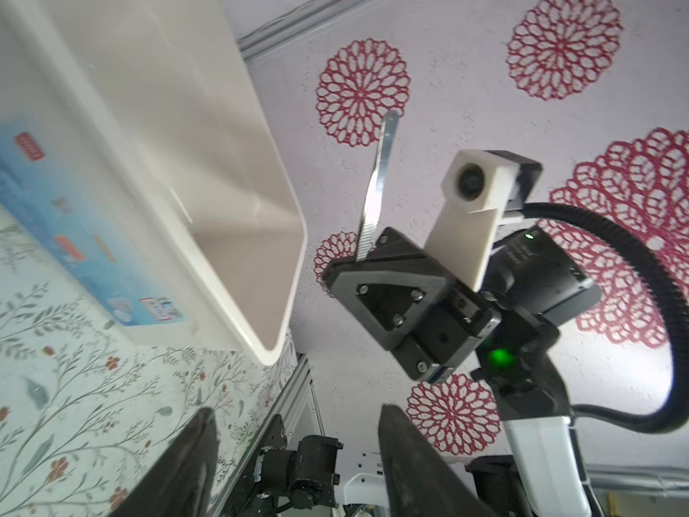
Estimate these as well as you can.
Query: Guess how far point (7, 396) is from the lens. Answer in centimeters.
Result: 19.2 centimeters
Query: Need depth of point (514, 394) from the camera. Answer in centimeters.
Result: 27.6 centimeters
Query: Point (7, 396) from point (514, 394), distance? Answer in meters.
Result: 0.419 meters
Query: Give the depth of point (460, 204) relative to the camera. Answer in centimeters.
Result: 20.6 centimeters
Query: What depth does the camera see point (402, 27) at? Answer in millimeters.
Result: 629 millimeters
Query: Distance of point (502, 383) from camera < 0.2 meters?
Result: no
